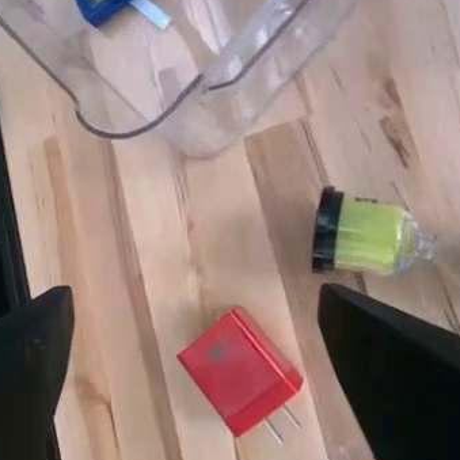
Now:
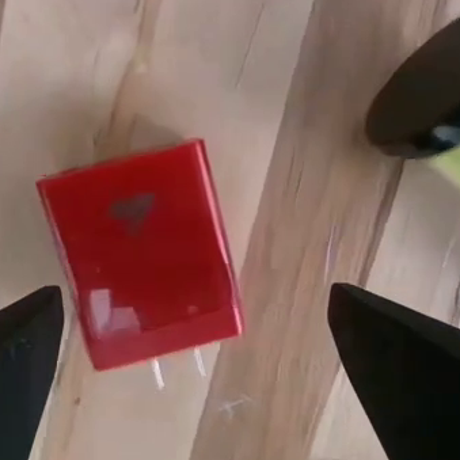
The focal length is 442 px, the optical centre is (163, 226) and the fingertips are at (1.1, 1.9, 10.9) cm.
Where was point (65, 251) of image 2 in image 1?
[196, 382]
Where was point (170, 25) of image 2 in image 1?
[208, 262]
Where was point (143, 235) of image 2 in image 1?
[224, 362]
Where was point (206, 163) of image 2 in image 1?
[245, 315]
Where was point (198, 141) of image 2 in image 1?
[238, 307]
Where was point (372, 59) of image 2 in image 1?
[305, 223]
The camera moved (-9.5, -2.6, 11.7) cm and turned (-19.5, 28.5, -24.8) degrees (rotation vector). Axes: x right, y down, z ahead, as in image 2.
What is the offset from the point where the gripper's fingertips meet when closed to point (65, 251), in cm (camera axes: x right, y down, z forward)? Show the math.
Same point in image 1: (196, 382)
Lens distortion: small
With the camera's turn undone = (196, 382) rotated by (19.5, -28.5, 24.8) degrees = (-68, 185)
Disparity in x = -68 - 65 = -133 px
Pixels from centre = -68 - 163 = -231 px
Depth = (focal length · move right - pixels from centre · move ahead) / disparity = (442 · (-9.5) - (-231) · 11.7) / (-133) = (-4199 - (-2702.7)) / (-133) = -1496.3 / (-133) = 11.3 cm
Right of the camera = (x - centre x) · depth / focal length = (65 - 163) · 11.3 / 442 = -2.5 cm
Down from the camera = (y - centre y) · depth / focal length = (251 - 226) · 11.3 / 442 = 0.6 cm
Offset = (right, down, depth) - fingertips = (-2.5, 0.6, 11.3) - (1.1, 1.9, 10.9) = (-3.6, -1.3, 0.4) cm
Between the fingers? maybe
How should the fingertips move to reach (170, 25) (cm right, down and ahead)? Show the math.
Same point in image 1: (208, 262)
Lens distortion: small
With the camera's turn undone = (208, 262) rotated by (19.5, -28.5, 24.8) degrees = (-5, 73)
Disparity in x = -5 - 170 = -175 px
Pixels from centre = -5 - 163 = -168 px
Depth = (focal length · move right - pixels from centre · move ahead) / disparity = (442 · (-9.5) - (-168) · 11.7) / (-175) = (-4199 - (-1965.6)) / (-175) = -2233.4 / (-175) = 12.8 cm
Right of the camera = (x - centre x) · depth / focal length = (170 - 163) · 12.8 / 442 = 0.2 cm
Down from the camera = (y - centre y) · depth / focal length = (25 - 226) · 12.8 / 442 = -5.8 cm
Offset = (right, down, depth) - fingertips = (0.2, -5.8, 12.8) - (1.1, 1.9, 10.9) = (-0.9, -7.7, 1.9) cm
Between the fingers? no
